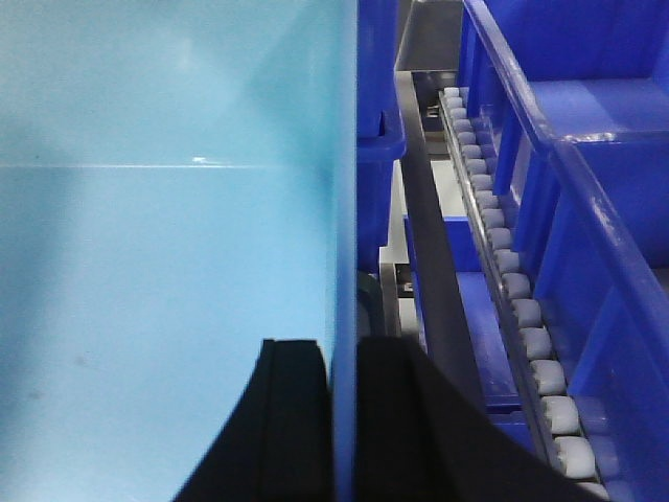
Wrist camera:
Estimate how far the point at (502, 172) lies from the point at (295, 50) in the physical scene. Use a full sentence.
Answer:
The segment joining the point at (295, 50) and the point at (502, 172) has a length of 46.3 cm.
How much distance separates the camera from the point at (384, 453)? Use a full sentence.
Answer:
From the viewpoint of this photo, the point at (384, 453) is 7.6 cm away.
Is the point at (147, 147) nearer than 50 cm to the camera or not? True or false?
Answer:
true
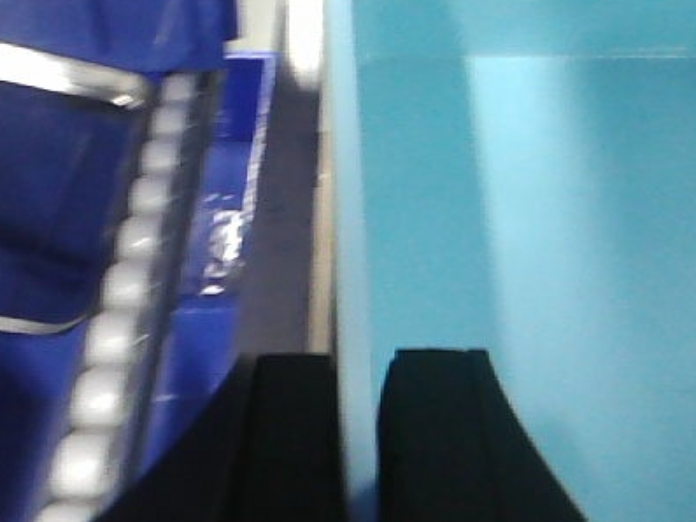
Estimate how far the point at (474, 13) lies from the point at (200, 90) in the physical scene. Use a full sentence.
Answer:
The segment joining the point at (200, 90) and the point at (474, 13) has a length of 40.7 cm.
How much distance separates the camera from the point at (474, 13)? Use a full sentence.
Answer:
From the viewpoint of this photo, the point at (474, 13) is 22.4 cm away.
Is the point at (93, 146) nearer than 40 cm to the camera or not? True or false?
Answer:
false
